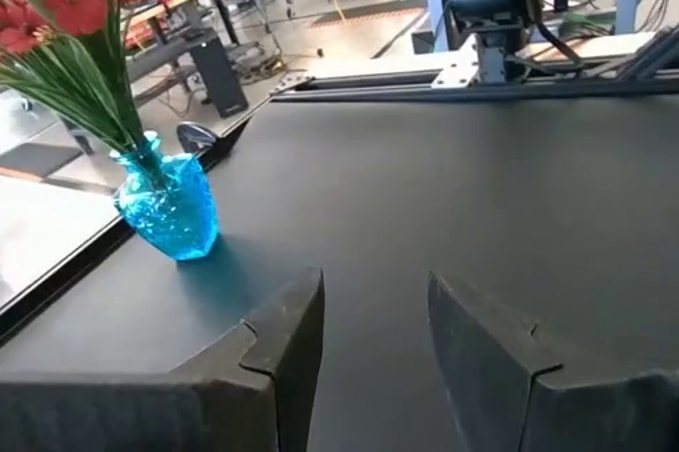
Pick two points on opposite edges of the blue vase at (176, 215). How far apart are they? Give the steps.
True size ~ 12.0 cm
Endpoints: (136, 149), (200, 256)
Apparent size = sqrt((200 - 136)**2 + (256 - 149)**2) = 125 px
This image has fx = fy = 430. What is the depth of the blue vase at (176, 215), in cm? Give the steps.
Depth = focal length * true size / apparent size = 430 * 12.0 / 125 = 41.3 cm
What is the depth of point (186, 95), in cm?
416.8
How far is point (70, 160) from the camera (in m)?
3.672
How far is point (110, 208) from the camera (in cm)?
274.0
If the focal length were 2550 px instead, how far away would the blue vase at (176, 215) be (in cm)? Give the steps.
Depth = focal length * true size / apparent size = 2550 * 12.0 / 125 = 244.8 cm
